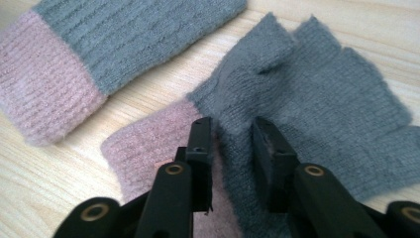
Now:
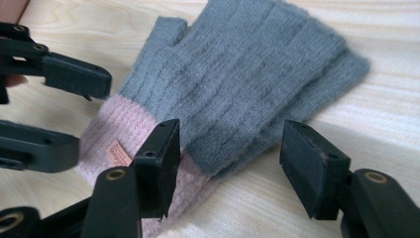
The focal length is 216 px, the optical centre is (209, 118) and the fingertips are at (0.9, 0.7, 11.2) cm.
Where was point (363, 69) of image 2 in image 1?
[240, 2]
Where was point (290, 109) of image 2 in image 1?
[178, 32]
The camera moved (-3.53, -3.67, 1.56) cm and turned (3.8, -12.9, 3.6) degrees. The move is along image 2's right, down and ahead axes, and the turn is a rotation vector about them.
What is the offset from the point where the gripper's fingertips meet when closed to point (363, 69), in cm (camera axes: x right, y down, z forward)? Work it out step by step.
Match in image 1: (240, 2)
Lens distortion: small
With the camera's turn undone = (240, 2) rotated by (-3.8, 12.9, -3.6) degrees = (283, 11)
Shift in x = 283 - 363 = -80 px
Pixels from centre = 283 - 209 = 74 px
Depth = (focal length × move right - pixels from centre × move ahead) / shift = (216 × (-3.53) - 74 × 1.56) / (-80) = (-762.48 - 115.44) / (-80) = -877.92 / (-80) = 11.0 cm
Right of the camera = (x - centre x) × depth / focal length = (363 - 209) × 11.0 / 216 = 7.8 cm
Down from the camera = (y - centre y) × depth / focal length = (69 - 118) × 11.0 / 216 = -2.5 cm
Offset = (right, down, depth) - fingertips = (7.8, -2.5, 11.0) - (0.9, 0.7, 11.2) = (6.9, -3.2, -0.2) cm
If I closed now, would that point be between the fingertips? no
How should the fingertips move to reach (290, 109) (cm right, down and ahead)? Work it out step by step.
Match in image 1: (178, 32)
Lens distortion: small
With the camera's turn undone = (178, 32) rotated by (-3.8, 12.9, -3.6) degrees = (222, 49)
Shift in x = 222 - 290 = -68 px
Pixels from centre = 222 - 209 = 13 px
Depth = (focal length × move right - pixels from centre × move ahead) / shift = (216 × (-3.53) - 13 × 1.56) / (-68) = (-762.48 - 20.28) / (-68) = -782.76 / (-68) = 11.5 cm
Right of the camera = (x - centre x) × depth / focal length = (290 - 209) × 11.5 / 216 = 4.3 cm
Down from the camera = (y - centre y) × depth / focal length = (109 - 118) × 11.5 / 216 = -0.5 cm
Offset = (right, down, depth) - fingertips = (4.3, -0.5, 11.5) - (0.9, 0.7, 11.2) = (3.4, -1.2, 0.3) cm
If I closed now, would that point be between the fingertips? maybe
